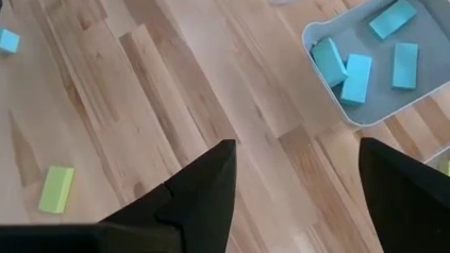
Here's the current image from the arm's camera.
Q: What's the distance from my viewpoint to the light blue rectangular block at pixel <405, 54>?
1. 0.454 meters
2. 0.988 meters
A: 1.
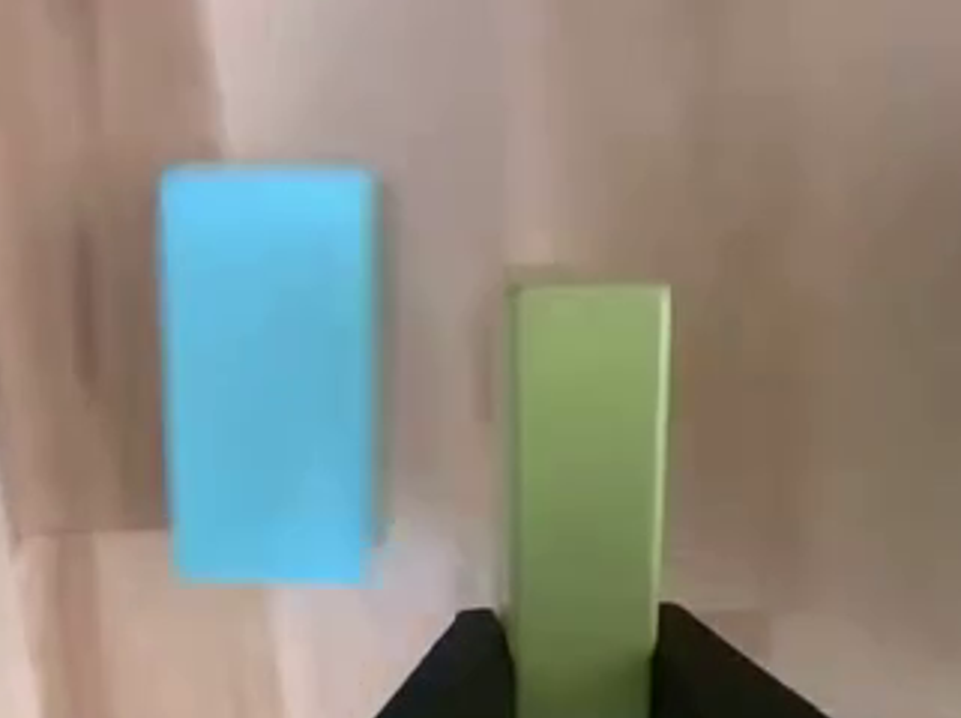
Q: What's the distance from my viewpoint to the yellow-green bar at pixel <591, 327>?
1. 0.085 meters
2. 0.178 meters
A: 1.
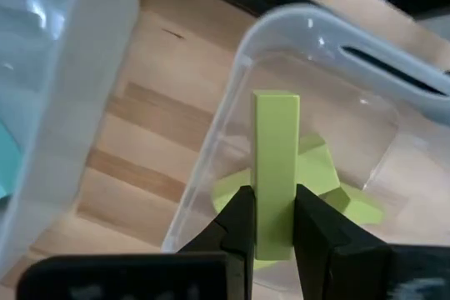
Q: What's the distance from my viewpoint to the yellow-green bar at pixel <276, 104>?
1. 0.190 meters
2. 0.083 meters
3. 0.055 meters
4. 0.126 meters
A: 2.
